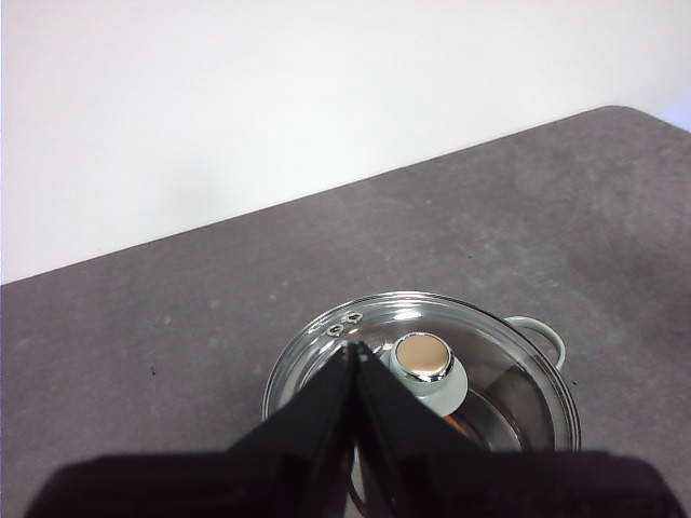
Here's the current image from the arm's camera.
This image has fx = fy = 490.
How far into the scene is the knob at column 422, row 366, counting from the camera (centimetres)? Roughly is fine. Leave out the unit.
35
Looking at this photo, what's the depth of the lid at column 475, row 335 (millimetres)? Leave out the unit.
453
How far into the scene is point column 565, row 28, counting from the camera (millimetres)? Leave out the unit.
900
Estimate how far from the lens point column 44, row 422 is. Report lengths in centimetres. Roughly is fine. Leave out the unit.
55
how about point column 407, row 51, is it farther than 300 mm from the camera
Yes
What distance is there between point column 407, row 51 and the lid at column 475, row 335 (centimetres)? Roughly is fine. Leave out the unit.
53
